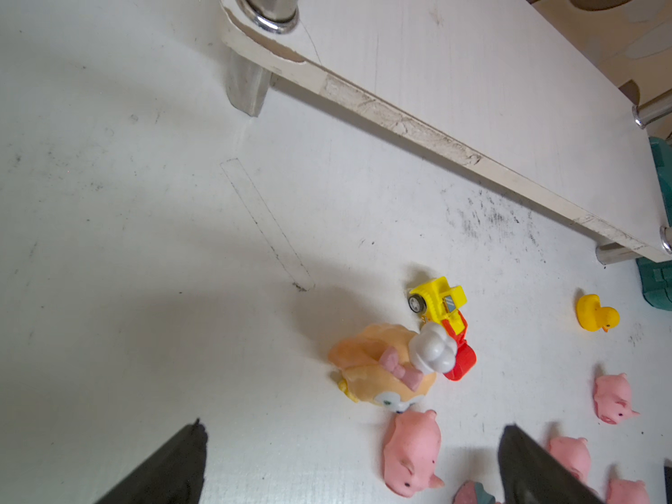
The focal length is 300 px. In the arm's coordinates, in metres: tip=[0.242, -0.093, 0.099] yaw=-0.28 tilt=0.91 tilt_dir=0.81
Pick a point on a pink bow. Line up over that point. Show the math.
Pink bow: pixel (404, 371)
Spot straight below the gripper: (272, 411)
Gap right in the image ≈ 0.044 m
Gap up in the image ≈ 0.019 m
Image right, in the arm's axes = (cos(yaw), sin(yaw)) = (cos(-0.28), sin(-0.28)) = (0.961, -0.276)
Image up, in the arm's axes = (-sin(yaw), cos(yaw)) = (0.276, 0.961)
Move = gap right × image right + gap up × image up = 0.044 × (0.961, -0.276) + 0.019 × (0.276, 0.961) = (0.048, 0.006) m
New position = tip + move = (0.242, -0.093) + (0.048, 0.006) = (0.290, -0.087) m
Length of the move = √(0.048² + 0.006²) = 0.048 m
Lined up already (within 0.02 m)? 0.048 ≥ 0.02, so no
